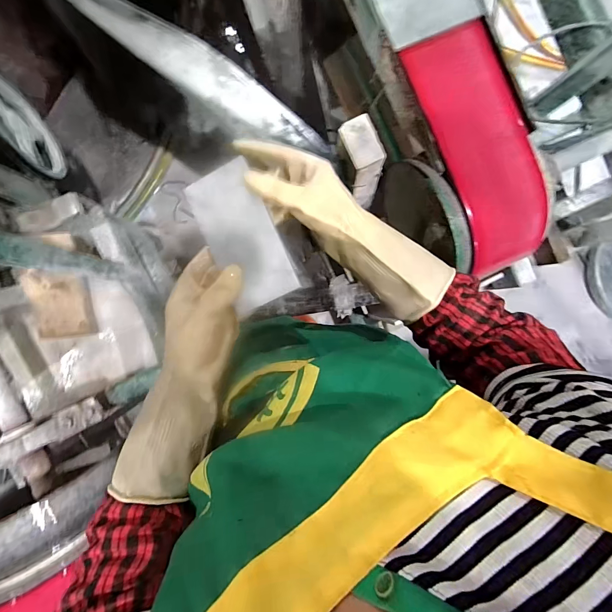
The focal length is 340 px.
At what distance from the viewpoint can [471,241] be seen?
0.555 m

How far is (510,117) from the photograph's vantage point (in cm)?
51.1

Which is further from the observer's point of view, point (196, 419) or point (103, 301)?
point (103, 301)

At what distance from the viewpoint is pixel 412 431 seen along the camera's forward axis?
20.6 centimetres

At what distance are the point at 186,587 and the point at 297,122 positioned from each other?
2.081 feet

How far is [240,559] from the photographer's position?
0.194 metres

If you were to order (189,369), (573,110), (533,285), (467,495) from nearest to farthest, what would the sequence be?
1. (467,495)
2. (189,369)
3. (573,110)
4. (533,285)

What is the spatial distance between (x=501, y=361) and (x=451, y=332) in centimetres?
6.2

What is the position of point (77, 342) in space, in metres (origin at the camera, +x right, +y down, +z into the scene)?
(-0.554, 0.088, 0.821)

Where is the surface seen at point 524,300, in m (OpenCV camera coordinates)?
(0.857, -0.020, 1.326)

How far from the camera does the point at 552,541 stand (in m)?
0.160

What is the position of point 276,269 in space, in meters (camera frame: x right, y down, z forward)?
(-0.031, -0.038, 0.353)

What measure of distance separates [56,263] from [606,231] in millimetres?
1656

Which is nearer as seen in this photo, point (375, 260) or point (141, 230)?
point (375, 260)

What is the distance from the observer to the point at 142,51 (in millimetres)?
614

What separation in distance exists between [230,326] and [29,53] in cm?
124.7

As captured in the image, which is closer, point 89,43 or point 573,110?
point 573,110

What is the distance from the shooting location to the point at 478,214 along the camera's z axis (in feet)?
1.756

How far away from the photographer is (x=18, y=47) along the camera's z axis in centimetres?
97.3

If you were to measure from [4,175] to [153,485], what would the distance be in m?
0.714

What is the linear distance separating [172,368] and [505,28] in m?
1.364

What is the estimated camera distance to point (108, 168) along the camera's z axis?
47.85 inches

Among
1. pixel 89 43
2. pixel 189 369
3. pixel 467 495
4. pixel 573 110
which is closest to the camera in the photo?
pixel 467 495
